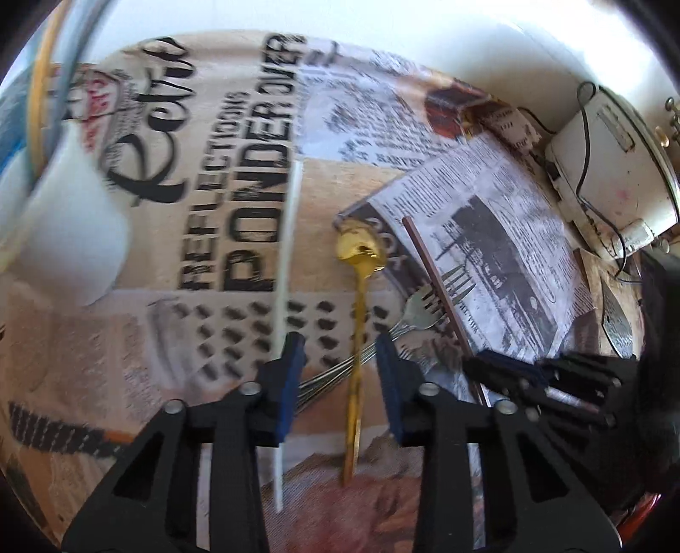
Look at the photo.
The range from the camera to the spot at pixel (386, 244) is 18.0 centimetres.
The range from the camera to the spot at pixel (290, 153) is 19.0 centimetres.
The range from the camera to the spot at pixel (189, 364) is 12.4 centimetres.
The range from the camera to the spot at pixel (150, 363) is 11.6 centimetres.
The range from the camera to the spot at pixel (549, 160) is 28.7 centimetres.
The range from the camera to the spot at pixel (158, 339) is 12.3 centimetres.
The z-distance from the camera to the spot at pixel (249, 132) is 18.9 centimetres.
